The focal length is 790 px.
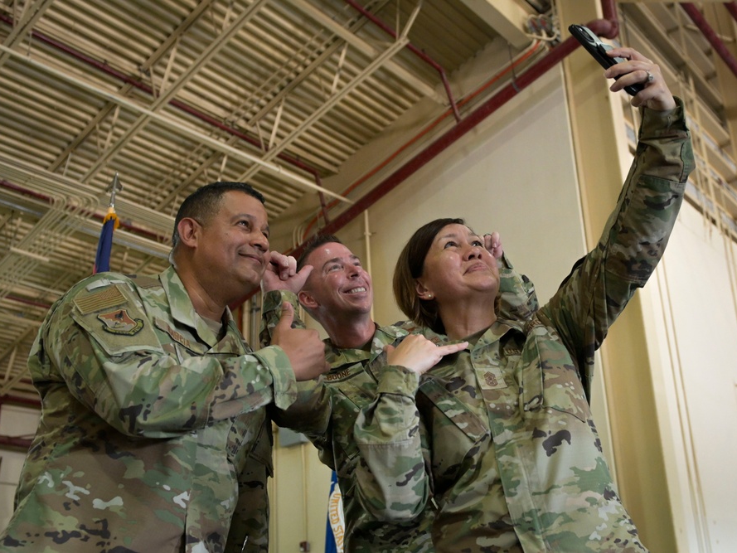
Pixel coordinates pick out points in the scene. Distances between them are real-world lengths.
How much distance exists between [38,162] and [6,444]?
595cm

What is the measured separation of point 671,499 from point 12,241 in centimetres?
650

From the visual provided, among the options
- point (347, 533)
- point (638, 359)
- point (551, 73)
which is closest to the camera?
point (347, 533)

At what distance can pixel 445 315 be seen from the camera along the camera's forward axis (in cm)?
235

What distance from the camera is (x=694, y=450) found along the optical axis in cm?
504

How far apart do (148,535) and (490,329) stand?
3.33 feet

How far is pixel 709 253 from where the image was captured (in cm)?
657

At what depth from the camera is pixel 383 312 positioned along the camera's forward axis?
678cm

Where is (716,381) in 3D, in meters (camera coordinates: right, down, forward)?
(2.60, 0.79, 5.87)

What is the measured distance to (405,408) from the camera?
1856 mm

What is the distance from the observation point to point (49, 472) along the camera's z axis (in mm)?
1828

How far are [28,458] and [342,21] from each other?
17.0 ft

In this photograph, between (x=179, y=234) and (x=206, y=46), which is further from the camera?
(x=206, y=46)

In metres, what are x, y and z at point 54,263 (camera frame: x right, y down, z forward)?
(-3.51, -0.15, 8.87)

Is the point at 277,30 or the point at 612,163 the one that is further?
the point at 277,30

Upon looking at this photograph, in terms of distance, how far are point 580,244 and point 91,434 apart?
4.04 m

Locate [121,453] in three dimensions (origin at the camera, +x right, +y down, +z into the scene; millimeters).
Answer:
(-585, 418, 1878)

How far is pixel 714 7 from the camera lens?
8.03 metres

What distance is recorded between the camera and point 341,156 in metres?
7.88

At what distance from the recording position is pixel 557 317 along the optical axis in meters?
2.07

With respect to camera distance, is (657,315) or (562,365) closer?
(562,365)

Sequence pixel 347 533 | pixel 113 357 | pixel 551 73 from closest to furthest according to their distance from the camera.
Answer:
pixel 113 357, pixel 347 533, pixel 551 73

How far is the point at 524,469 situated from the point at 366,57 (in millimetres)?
5328
